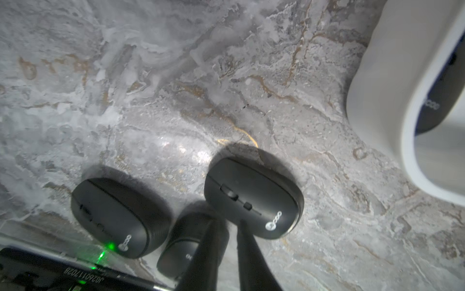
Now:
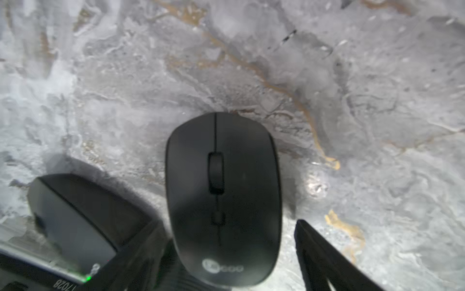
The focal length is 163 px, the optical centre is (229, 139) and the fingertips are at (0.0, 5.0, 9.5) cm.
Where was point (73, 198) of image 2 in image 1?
[111, 192]
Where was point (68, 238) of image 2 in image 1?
[110, 219]
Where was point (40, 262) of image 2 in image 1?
[51, 254]
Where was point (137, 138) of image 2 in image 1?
[157, 153]
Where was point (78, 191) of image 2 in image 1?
[113, 188]
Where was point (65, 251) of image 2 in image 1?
[107, 228]
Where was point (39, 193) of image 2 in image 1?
[85, 191]
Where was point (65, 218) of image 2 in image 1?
[107, 205]
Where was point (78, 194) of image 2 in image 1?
[114, 189]
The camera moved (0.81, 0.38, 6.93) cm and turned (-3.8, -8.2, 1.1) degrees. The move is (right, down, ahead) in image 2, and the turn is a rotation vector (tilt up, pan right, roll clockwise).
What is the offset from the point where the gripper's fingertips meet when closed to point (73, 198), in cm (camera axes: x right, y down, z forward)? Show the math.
In image 1: (111, 192)
Lens distortion: small
With the camera's turn undone = (111, 192) rotated by (3.8, 8.2, -1.1) degrees = (146, 178)
Disparity in x = 146 − 73 = 73 px
Pixels from centre = 146 − 229 = -83 px
Depth = (focal length × move right − pixels from centre × move ahead) ÷ disparity = (163 × 0.81 − (-83) × 6.93) ÷ 73 = (132.03 − (-575.19)) ÷ 73 = 707.22 ÷ 73 = 9.7 cm
Right of the camera ≈ -9.4 cm
Down from the camera ≈ 3.3 cm
From the fingertips = (right, down, depth) − fingertips = (-9.4, 3.3, 9.7) − (0.0, 5.0, 9.5) = (-9.4, -1.7, 0.2) cm
If I closed now, would that point be between the fingertips? no
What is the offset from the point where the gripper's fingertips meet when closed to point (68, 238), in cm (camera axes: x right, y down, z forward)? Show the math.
In image 1: (110, 219)
Lens distortion: small
With the camera's turn undone = (110, 219) rotated by (3.8, 8.2, -1.1) degrees = (146, 202)
Disparity in x = 146 − 68 = 78 px
Pixels from centre = 146 − 229 = -83 px
Depth = (focal length × move right − pixels from centre × move ahead) ÷ disparity = (163 × 0.81 − (-83) × 6.93) ÷ 78 = (132.03 − (-575.19)) ÷ 78 = 707.22 ÷ 78 = 9.1 cm
Right of the camera ≈ -9.0 cm
Down from the camera ≈ 5.2 cm
From the fingertips = (right, down, depth) − fingertips = (-9.0, 5.2, 9.1) − (0.0, 5.0, 9.5) = (-9.0, 0.2, -0.4) cm
If I closed now, would that point be between the fingertips? no
